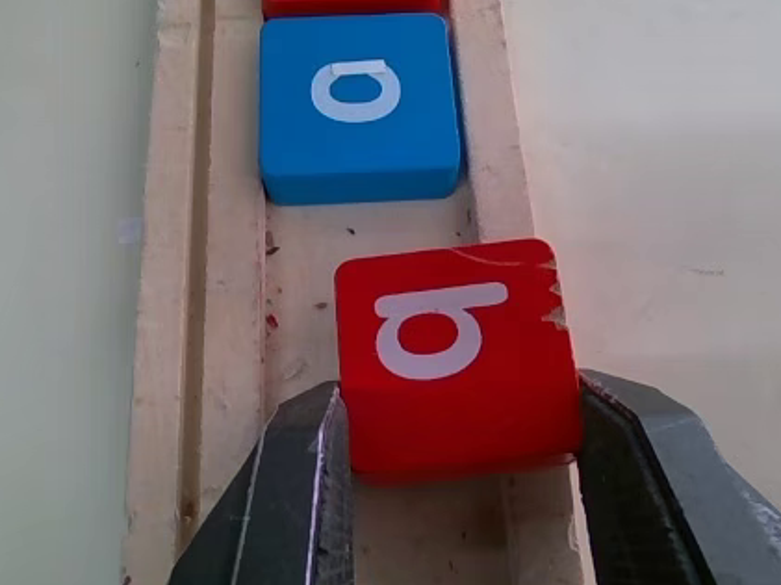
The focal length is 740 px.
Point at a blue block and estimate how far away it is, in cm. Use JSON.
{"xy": [357, 90], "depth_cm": 11.5}
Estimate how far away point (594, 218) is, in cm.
11.8
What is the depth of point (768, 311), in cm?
11.3
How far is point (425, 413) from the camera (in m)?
0.092
